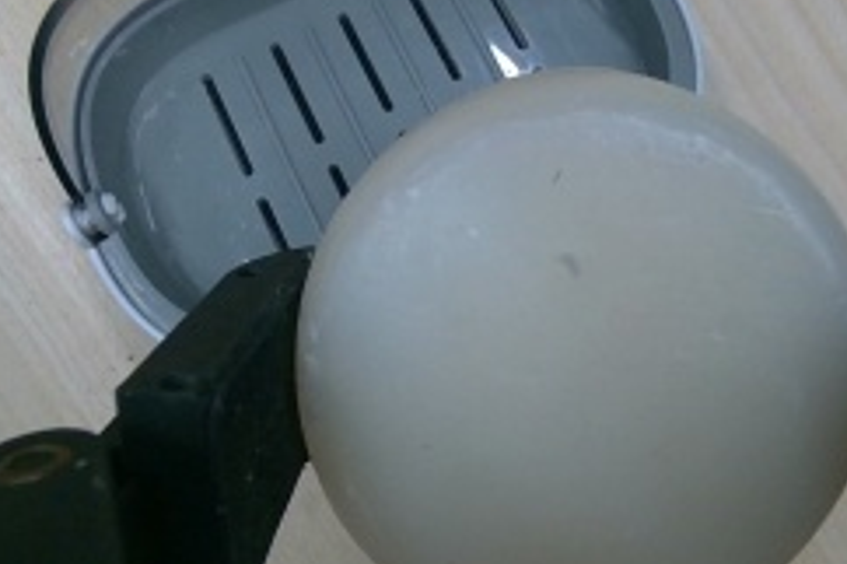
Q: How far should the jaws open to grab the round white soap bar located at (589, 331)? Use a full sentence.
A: Width-wise, the round white soap bar located at (589, 331) comes in at 6.1 cm.
